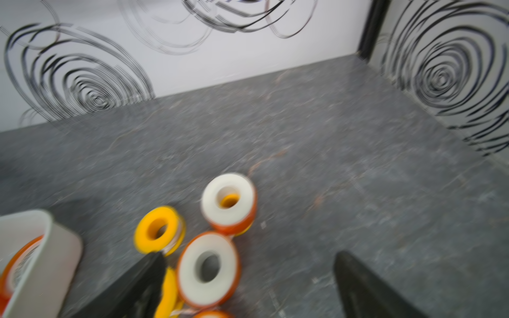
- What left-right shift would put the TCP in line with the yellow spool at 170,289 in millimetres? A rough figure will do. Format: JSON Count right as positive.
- {"right_mm": -87}
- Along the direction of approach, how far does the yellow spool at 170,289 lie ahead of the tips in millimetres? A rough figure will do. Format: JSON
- {"value_mm": 51}
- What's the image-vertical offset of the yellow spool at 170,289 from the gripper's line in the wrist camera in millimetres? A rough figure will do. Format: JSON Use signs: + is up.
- {"up_mm": -118}
